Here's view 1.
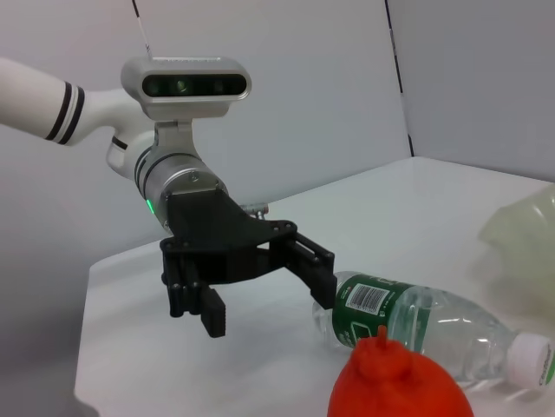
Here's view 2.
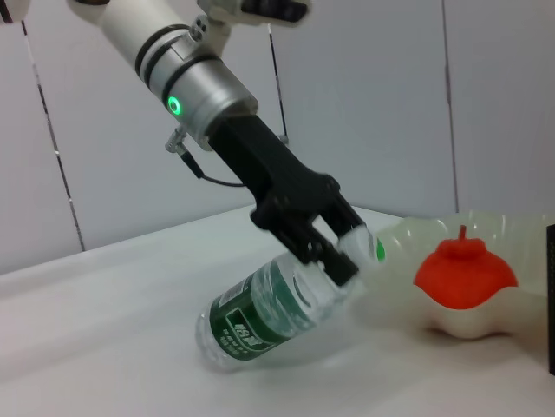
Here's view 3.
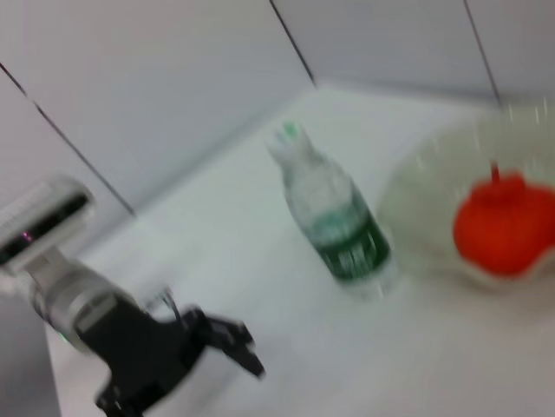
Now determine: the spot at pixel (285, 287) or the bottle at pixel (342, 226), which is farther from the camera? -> The farther one is the spot at pixel (285, 287).
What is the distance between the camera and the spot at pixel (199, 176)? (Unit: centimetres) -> It's roughly 89.4 cm from the lens.
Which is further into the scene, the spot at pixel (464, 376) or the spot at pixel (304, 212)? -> The spot at pixel (304, 212) is deeper.
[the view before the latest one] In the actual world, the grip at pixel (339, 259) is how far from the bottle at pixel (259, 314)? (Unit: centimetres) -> approx 8.4 cm
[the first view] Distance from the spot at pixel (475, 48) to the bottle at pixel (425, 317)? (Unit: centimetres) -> Somewhere around 53.2 cm.
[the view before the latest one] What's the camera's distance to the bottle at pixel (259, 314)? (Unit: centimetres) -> About 39.6 cm.
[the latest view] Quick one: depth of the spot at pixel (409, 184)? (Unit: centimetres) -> Depth: 50.1 cm.
